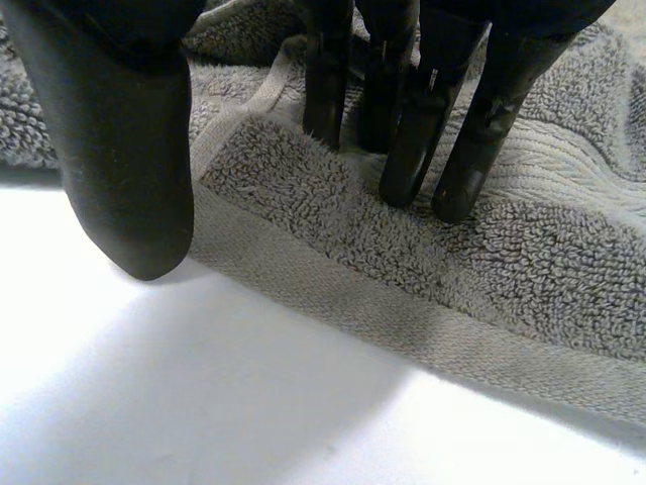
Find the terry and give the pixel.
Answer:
(505,263)

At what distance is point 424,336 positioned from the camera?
0.143 meters
